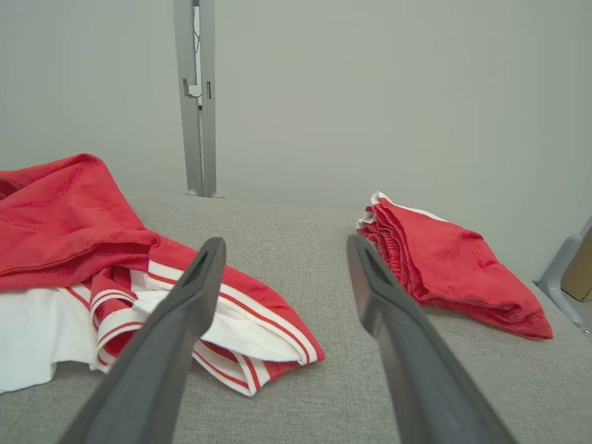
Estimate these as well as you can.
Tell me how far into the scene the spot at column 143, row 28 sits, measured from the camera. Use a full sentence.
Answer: The camera is separated from the spot at column 143, row 28 by 58.9 cm.
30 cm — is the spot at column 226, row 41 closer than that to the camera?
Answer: no
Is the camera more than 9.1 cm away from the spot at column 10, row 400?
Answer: yes
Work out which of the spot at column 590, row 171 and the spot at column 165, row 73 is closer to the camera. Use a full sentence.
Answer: Looking at the spot at column 590, row 171 and the spot at column 165, row 73, what sits nearer the lens is the spot at column 165, row 73.
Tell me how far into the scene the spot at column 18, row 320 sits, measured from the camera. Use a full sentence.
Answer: Measured from the camera, the spot at column 18, row 320 is 22.0 cm away.
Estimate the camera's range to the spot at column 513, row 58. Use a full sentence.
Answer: Seen from the camera, the spot at column 513, row 58 lies at a depth of 61.6 cm.
